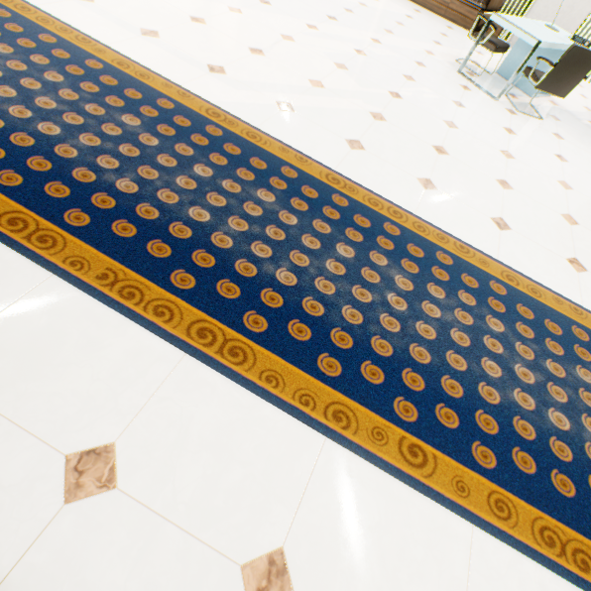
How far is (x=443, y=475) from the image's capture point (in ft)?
4.82

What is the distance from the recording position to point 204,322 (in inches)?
62.3

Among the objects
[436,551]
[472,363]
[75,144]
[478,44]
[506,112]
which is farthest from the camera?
[478,44]

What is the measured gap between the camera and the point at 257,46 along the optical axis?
3.57 metres

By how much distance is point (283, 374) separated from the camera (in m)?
1.54

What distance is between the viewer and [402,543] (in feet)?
4.21

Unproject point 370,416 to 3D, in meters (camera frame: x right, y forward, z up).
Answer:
(0.36, 1.53, -0.59)

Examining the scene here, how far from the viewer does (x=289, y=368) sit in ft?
5.13

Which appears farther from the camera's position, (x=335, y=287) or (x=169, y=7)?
(x=169, y=7)

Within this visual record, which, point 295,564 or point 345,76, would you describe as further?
point 345,76

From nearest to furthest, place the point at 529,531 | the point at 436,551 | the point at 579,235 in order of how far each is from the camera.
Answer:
the point at 436,551, the point at 529,531, the point at 579,235

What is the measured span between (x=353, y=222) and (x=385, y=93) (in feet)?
8.07

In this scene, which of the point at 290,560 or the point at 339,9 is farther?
the point at 339,9

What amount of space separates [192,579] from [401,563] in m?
0.79

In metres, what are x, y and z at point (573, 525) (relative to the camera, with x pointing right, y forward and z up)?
(1.33, 1.50, -1.10)

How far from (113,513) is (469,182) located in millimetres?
3613

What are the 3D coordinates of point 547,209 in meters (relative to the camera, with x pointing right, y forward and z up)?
(2.59, 3.24, 0.88)

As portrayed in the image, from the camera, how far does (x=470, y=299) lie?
2.18 m

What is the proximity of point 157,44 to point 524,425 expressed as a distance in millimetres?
4192

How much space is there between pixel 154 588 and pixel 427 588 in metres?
1.01

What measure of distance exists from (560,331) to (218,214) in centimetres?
251

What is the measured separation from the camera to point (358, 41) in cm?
456

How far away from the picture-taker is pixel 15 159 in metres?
1.84
